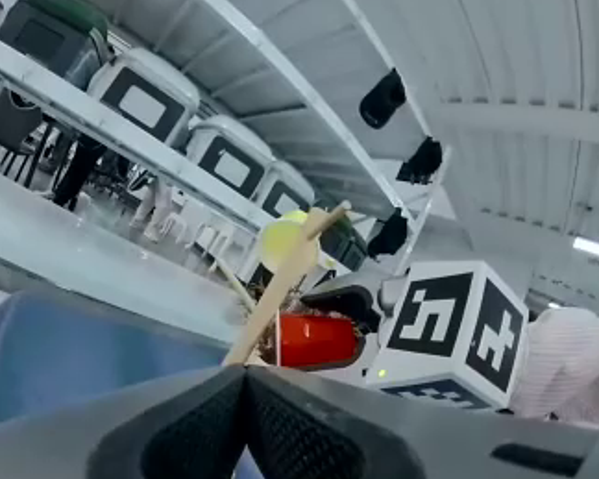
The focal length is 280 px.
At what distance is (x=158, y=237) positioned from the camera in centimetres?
400.2

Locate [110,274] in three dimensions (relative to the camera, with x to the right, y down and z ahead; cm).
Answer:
(-52.7, 10.4, 66.5)

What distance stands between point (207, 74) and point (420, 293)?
1.168 m

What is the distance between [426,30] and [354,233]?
1.664 m

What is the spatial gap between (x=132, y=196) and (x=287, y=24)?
4.030m

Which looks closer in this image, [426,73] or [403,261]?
[403,261]

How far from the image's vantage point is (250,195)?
0.962 meters

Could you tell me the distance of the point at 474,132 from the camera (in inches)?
97.60

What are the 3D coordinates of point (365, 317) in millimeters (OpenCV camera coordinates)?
(62, 72, 260)

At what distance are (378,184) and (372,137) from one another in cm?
60.0

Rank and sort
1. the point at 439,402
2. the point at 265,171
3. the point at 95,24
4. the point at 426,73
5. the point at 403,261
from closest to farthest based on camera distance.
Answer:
the point at 439,402, the point at 95,24, the point at 265,171, the point at 403,261, the point at 426,73

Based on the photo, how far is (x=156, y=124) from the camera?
692mm

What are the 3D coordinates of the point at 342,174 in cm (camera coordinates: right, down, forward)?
(21.8, -31.7, 137.1)

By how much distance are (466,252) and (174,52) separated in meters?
4.995

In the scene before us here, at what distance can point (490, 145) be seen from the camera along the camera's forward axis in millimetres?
2513

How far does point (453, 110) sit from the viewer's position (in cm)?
228.1

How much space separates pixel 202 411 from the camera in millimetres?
76

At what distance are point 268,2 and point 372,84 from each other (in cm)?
58.3

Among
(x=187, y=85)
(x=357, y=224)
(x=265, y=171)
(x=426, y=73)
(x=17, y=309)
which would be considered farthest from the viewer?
(x=426, y=73)

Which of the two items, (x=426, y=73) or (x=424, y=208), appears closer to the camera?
(x=424, y=208)

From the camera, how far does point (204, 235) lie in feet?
14.365

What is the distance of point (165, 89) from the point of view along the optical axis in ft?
2.228
